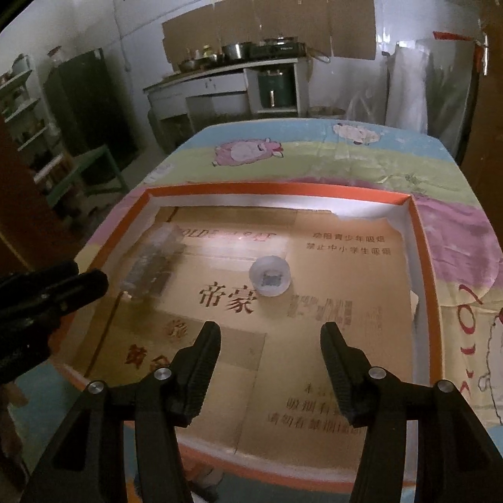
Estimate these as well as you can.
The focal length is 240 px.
(1) Edge to edge, how wide is the small translucent white cup? A rough figure will do.
Solution: 3cm
